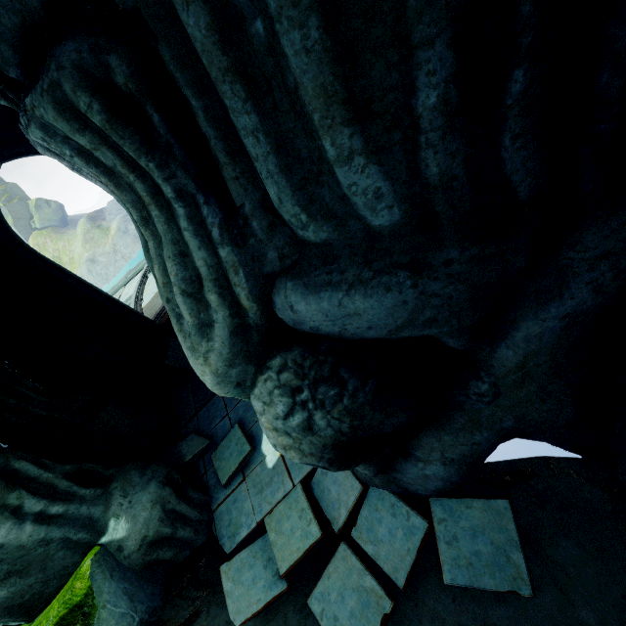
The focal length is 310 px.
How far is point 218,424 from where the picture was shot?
6.58 metres

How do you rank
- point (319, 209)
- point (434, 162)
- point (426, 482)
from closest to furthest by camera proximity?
point (434, 162)
point (319, 209)
point (426, 482)

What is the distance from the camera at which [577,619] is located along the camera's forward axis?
2.65m

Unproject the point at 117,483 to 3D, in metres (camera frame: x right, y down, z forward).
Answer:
(-2.95, 2.58, 4.73)

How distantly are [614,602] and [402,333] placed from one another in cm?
293

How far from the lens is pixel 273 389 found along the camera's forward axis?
2.51 m

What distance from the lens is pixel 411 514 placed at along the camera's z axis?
3523 mm

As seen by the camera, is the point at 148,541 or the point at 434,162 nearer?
the point at 434,162

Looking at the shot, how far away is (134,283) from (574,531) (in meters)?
16.9

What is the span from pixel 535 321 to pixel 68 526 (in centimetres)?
603

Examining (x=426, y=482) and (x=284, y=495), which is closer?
(x=426, y=482)

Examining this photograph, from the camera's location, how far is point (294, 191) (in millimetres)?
1811

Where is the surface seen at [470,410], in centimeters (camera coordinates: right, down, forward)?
(141, 87, 280)

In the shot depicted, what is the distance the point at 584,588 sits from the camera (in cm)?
271

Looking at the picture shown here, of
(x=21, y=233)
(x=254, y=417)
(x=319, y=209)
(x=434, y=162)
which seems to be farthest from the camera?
(x=21, y=233)

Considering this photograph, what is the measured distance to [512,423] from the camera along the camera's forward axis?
269 cm

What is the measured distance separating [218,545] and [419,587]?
3081mm

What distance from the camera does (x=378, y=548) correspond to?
3.66 meters

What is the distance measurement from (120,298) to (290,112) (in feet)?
53.3

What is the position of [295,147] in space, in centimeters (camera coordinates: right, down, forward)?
(-9, -90, 170)

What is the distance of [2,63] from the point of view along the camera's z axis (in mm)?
1905

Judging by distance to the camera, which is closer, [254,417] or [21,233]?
[254,417]

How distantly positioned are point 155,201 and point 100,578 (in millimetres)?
4586
